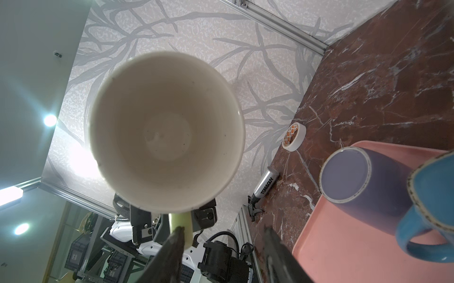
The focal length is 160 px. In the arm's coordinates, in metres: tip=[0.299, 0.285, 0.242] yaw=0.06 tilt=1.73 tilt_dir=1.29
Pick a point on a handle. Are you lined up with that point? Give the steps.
Handle: pixel (180, 222)
Going straight down, the gripper lands: below the image
Offset right in the image: about -0.010 m
Offset up in the image: about 0.011 m
Image right, in the arm's axes = (cos(yaw), sin(yaw)) = (cos(0.06), sin(0.06)) = (0.998, 0.060)
Image up, in the arm's axes = (-sin(yaw), cos(yaw)) = (-0.060, 0.998)
Move = offset right * image right + offset up * image up = -0.010 * (0.998, 0.060) + 0.011 * (-0.060, 0.998) = (-0.011, 0.010) m
Goal = tip + move = (0.299, 0.285) + (-0.011, 0.010) = (0.288, 0.295) m
Length of the move = sqrt((-0.011)^2 + 0.010^2) = 0.015 m
Lined up (within 0.02 m)? 0.015 < 0.02, so yes
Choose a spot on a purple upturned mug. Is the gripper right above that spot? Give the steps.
Purple upturned mug: pixel (349, 176)
Going straight down, the gripper lands: below the image
Offset right in the image: about 0.073 m
Offset up in the image: about 0.102 m
Image right, in the arm's axes = (cos(yaw), sin(yaw)) = (cos(0.06), sin(0.06)) = (0.998, 0.060)
Image up, in the arm's axes = (-sin(yaw), cos(yaw)) = (-0.060, 0.998)
Move = offset right * image right + offset up * image up = 0.073 * (0.998, 0.060) + 0.102 * (-0.060, 0.998) = (0.067, 0.106) m
Goal = tip + move = (0.299, 0.285) + (0.067, 0.106) = (0.366, 0.391) m
Length of the move = sqrt(0.067^2 + 0.106^2) = 0.125 m
Lined up (within 0.02 m)? 0.125 >= 0.02, so no
